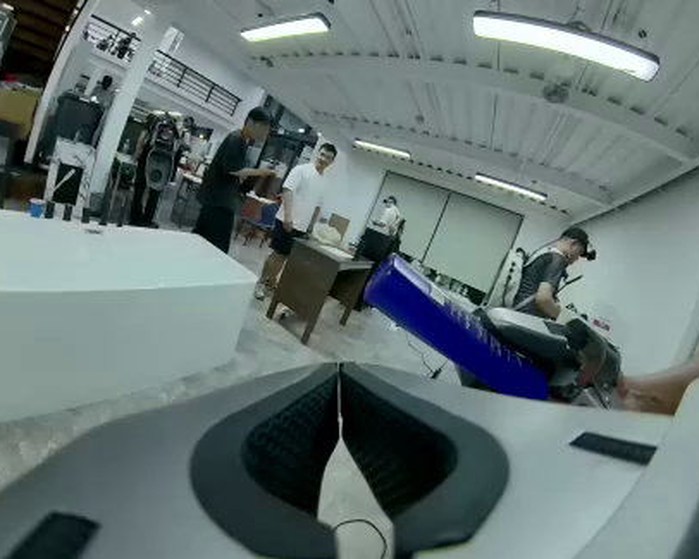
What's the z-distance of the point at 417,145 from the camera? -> 13.0 ft
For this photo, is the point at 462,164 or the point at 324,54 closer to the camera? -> the point at 324,54
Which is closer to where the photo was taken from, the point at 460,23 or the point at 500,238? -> the point at 460,23
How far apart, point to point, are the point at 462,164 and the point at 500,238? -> 5.2 ft
